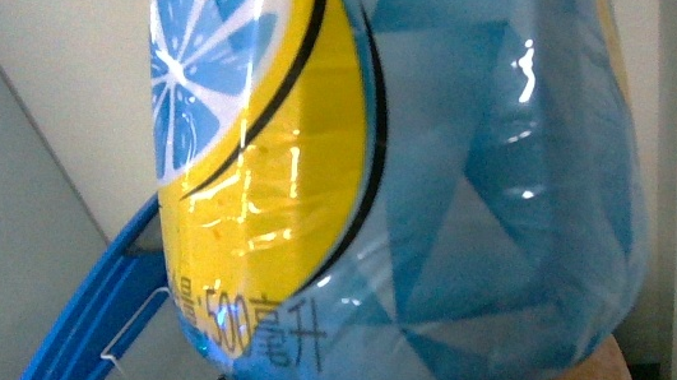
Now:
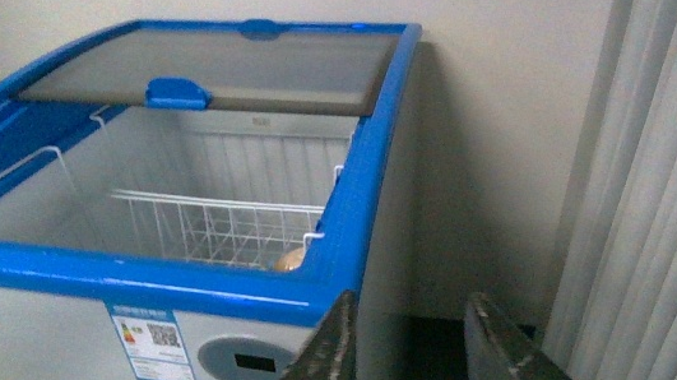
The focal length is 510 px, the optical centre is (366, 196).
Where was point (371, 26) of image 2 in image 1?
hidden
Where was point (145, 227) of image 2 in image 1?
hidden
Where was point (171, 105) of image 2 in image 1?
hidden
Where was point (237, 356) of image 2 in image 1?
out of view
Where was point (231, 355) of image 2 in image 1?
out of view
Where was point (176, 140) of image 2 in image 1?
hidden
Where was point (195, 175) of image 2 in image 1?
hidden
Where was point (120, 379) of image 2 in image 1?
out of view
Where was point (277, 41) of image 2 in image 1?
hidden
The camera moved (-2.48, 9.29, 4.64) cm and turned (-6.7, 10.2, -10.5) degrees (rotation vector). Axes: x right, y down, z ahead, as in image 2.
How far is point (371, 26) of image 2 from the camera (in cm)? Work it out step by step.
Same point in image 1: hidden, so can't triangulate
Depth: about 76.7 cm
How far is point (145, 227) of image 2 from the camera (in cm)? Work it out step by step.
Same point in image 1: hidden, so can't triangulate
Depth: about 78.6 cm
